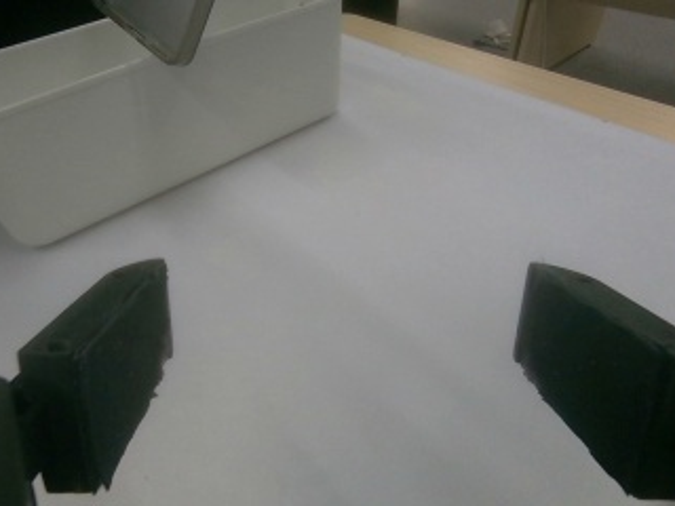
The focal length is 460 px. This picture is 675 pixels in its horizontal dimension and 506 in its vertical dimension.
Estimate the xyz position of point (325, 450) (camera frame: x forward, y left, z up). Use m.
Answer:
(0.191, 0.005, -0.082)

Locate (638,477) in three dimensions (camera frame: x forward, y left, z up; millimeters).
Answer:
(70, -44, -33)

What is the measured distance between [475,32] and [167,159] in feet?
6.80

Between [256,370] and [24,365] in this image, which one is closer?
[24,365]

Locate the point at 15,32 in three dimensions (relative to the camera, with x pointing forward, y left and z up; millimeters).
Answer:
(432, 323, 222)

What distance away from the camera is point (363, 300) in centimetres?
24.5

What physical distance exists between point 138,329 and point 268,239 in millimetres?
203

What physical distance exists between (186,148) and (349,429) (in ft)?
0.69

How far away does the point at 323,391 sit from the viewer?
210 millimetres

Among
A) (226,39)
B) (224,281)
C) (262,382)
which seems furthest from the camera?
(226,39)

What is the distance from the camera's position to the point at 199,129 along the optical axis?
0.992ft

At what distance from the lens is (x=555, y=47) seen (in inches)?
74.26

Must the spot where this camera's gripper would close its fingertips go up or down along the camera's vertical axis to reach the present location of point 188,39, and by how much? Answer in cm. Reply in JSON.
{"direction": "up", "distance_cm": 11.9}

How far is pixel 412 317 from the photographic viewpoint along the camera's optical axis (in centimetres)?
23.6

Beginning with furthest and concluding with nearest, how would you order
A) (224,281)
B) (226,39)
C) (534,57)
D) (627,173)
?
(534,57) → (627,173) → (226,39) → (224,281)

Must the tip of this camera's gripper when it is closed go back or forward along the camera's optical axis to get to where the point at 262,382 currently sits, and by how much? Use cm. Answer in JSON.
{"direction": "forward", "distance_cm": 10.1}

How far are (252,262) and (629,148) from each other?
267mm

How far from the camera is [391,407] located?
0.20m

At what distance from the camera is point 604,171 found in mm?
310

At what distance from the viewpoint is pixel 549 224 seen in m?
0.28

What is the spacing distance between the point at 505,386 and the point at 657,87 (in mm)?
1991

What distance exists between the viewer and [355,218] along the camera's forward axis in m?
0.29

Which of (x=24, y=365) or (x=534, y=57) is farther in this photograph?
(x=534, y=57)

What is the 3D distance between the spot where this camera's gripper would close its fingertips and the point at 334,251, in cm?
15.9

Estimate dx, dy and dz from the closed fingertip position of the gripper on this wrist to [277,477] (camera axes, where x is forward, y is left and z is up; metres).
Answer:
(0.071, 0.024, -0.085)

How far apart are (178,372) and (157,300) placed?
5.78 inches

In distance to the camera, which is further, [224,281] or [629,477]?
[224,281]
